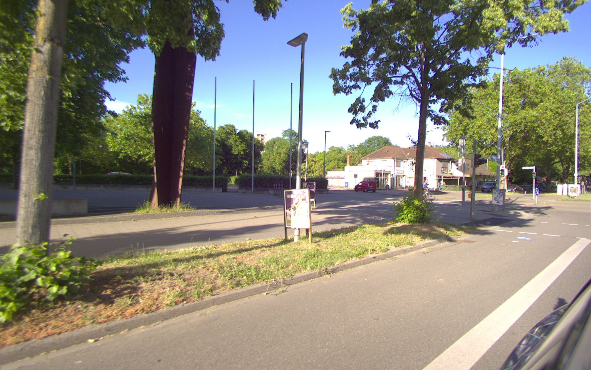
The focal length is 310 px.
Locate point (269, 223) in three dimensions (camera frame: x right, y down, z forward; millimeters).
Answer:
(-704, 1309, 9917)

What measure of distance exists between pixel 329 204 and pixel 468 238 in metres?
9.17

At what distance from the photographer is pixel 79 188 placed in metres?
26.4

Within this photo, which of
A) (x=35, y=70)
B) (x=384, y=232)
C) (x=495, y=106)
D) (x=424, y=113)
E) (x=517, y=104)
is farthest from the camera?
(x=517, y=104)

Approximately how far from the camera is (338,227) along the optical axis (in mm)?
9169

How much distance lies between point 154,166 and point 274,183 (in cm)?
1555

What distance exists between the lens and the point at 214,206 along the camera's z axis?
592 inches

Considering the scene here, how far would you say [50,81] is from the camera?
3.61 m

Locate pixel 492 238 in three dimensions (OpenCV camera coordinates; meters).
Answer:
(5.67, 1.54, 8.64)

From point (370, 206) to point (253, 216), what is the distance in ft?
26.6

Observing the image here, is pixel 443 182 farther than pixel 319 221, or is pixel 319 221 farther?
pixel 443 182

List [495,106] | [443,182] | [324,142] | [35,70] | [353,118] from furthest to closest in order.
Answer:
[443,182], [495,106], [324,142], [353,118], [35,70]

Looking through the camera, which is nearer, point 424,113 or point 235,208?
point 424,113

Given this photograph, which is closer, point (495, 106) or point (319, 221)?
point (319, 221)

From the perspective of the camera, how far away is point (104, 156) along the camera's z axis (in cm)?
5421

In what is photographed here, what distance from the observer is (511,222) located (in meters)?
12.4

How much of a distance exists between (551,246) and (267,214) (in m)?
8.42

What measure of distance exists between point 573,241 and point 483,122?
3354 cm

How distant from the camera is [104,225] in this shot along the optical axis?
27.2 feet

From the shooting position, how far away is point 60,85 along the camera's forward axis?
12.3ft

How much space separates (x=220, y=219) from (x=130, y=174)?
2156cm

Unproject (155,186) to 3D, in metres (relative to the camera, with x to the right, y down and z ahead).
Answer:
(-5.17, 0.19, 11.62)

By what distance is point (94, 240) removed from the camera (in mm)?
6710
